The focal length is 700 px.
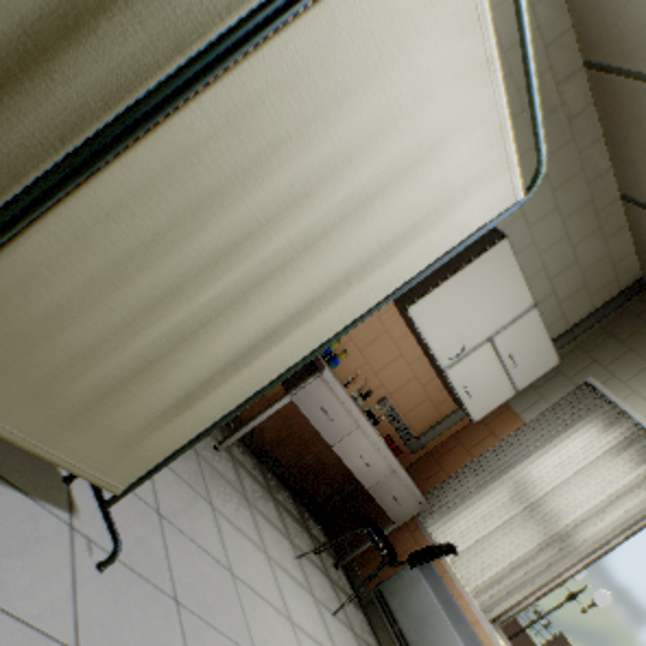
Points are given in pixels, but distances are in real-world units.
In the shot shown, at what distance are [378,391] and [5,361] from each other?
3.90 metres

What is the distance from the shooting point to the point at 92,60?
4.69ft

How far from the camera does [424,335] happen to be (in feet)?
15.6

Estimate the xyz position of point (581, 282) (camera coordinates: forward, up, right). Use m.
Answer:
(5.52, 0.27, 2.02)

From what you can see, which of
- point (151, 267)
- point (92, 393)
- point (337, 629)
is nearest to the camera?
point (151, 267)

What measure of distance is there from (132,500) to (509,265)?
10.1ft

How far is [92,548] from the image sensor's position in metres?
2.11

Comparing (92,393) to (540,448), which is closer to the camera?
(92,393)

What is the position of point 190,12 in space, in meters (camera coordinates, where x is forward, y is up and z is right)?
(1.45, 0.55, -0.24)

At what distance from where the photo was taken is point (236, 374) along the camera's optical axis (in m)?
2.04

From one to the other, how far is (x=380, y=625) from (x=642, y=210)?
348cm

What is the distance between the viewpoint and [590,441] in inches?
189

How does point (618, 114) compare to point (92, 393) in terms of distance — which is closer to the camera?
point (92, 393)

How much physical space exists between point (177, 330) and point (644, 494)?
12.1 ft

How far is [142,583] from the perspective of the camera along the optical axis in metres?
2.23

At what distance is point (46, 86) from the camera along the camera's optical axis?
55.8 inches

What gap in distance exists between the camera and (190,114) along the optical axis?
60.3 inches

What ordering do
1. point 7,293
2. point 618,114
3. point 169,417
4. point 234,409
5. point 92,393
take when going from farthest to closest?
point 618,114 > point 234,409 > point 169,417 > point 92,393 > point 7,293

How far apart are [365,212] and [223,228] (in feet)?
1.28

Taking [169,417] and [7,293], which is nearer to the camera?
[7,293]

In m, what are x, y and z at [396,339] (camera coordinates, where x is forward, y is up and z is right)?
(5.22, -0.16, 0.55)

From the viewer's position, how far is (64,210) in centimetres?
152

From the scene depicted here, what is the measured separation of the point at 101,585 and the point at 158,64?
1408 millimetres
